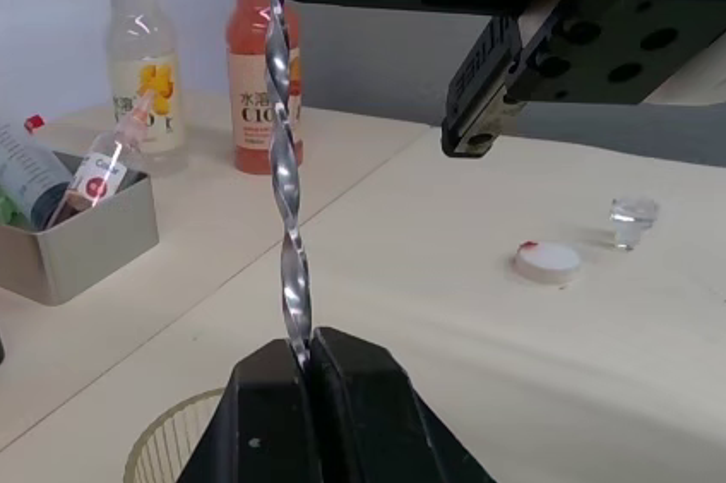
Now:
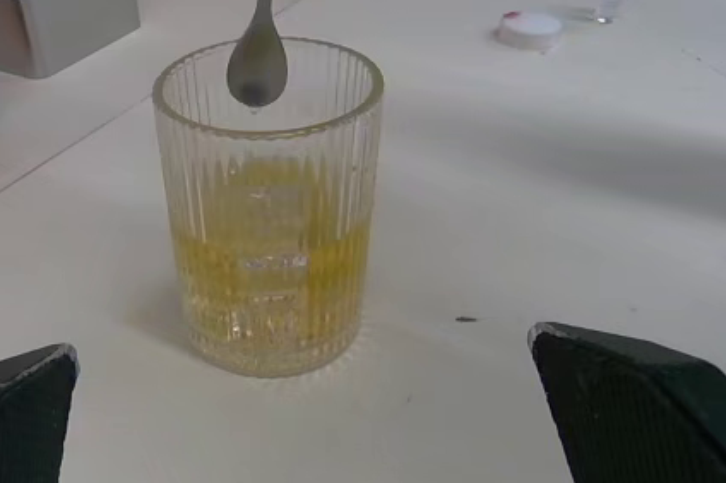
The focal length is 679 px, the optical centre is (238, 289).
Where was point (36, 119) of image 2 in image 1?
[46, 357]
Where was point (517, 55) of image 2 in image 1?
[536, 291]
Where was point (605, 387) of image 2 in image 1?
on the gripper
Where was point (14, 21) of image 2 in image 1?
[32, 254]
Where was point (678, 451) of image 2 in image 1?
on the gripper
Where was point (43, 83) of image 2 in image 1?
[59, 309]
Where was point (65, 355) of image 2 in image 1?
on the gripper
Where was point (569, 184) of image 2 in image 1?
[591, 473]
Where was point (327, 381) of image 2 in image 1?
out of view
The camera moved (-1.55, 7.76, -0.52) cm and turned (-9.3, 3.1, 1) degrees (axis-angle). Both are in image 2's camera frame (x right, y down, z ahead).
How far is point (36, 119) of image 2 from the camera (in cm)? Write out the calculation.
Same point in image 1: (46, 357)
Lens distortion: small
Corrected for the turn = (46, 357) rotated by (9.3, -3.1, -1) degrees = (7, 250)
Parallax in y = 250 - 119 = 131 px
Pixels from centre = 250 - 289 = -39 px
Depth = (focal length × move down - pixels from centre × move ahead) / parallax = (679 × 7.76 - (-39) × (-0.52)) / 131 = (5269.04 - 20.28) / 131 = 5248.76 / 131 = 40.1 cm
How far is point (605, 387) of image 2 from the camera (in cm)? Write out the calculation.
Same point in image 1: it moves with the camera, so can't triangulate
Estimated depth ≈ 8.1 cm
